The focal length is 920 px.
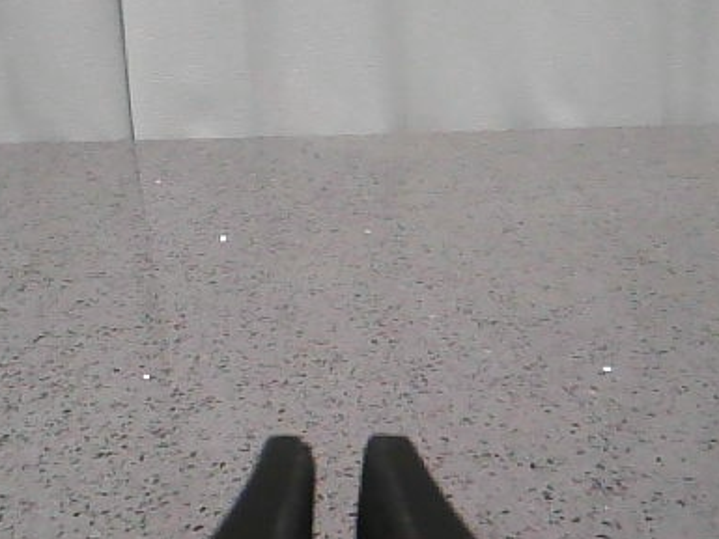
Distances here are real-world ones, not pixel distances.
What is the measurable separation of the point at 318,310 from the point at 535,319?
0.088 m

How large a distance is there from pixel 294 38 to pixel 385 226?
0.636 feet

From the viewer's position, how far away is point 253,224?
1.551 feet

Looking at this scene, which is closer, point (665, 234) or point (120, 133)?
point (665, 234)

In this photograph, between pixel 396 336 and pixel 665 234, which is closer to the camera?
pixel 396 336

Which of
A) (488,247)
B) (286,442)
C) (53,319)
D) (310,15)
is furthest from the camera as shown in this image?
(310,15)

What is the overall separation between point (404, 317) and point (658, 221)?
166 millimetres

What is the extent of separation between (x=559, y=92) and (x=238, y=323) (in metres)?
0.342

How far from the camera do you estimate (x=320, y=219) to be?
1.571 feet

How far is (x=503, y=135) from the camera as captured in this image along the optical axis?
61.1 centimetres

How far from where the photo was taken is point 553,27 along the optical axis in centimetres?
60.6

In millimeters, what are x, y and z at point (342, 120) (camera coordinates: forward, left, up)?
(624, 11, 102)

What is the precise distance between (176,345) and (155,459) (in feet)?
0.245

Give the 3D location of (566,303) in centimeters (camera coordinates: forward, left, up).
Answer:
(38.2, -8.5, -1.4)

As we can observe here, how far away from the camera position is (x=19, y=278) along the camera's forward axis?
1.368ft

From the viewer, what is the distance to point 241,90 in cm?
61.0

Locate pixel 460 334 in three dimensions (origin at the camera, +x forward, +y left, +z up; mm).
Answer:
(359, -39, -25)

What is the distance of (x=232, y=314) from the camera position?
0.380 meters

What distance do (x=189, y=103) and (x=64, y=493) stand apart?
0.385 metres

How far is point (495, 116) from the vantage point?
635 millimetres

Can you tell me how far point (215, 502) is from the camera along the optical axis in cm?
26.8

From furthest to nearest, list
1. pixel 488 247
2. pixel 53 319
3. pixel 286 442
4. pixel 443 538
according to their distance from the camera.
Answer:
pixel 488 247
pixel 53 319
pixel 286 442
pixel 443 538

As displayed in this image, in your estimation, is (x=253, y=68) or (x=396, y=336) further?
(x=253, y=68)
